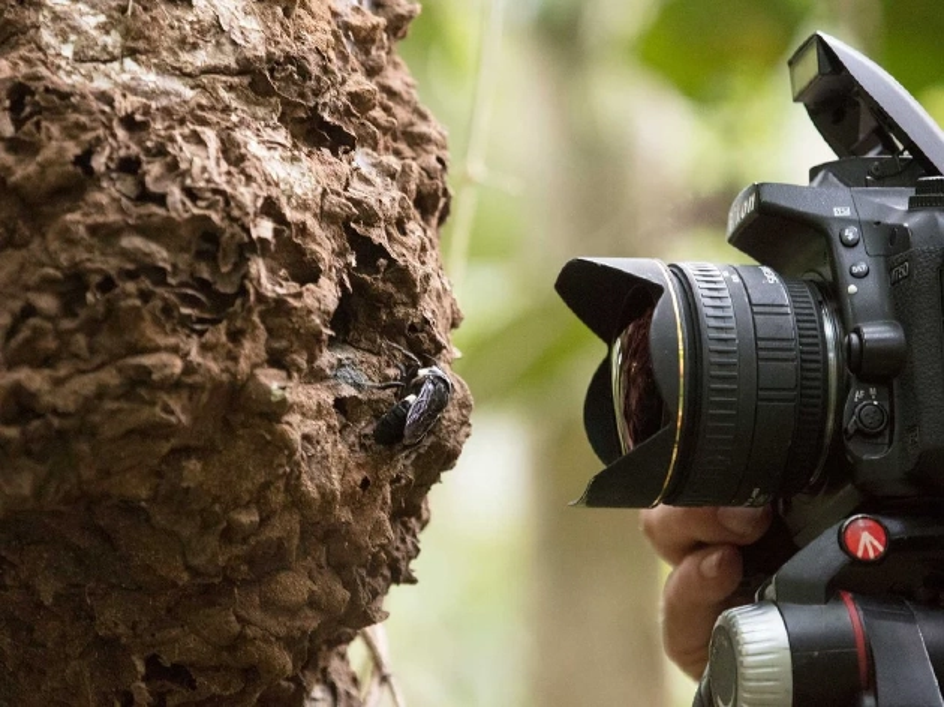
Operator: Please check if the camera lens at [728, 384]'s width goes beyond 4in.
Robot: No.
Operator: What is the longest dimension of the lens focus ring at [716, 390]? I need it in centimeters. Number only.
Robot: 7.0
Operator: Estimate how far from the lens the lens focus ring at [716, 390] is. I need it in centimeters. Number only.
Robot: 50.9
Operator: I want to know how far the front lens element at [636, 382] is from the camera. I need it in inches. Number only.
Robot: 20.8
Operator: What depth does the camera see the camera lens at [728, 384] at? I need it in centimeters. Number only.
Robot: 50.9
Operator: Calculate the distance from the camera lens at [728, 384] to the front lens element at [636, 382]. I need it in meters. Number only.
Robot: 0.032
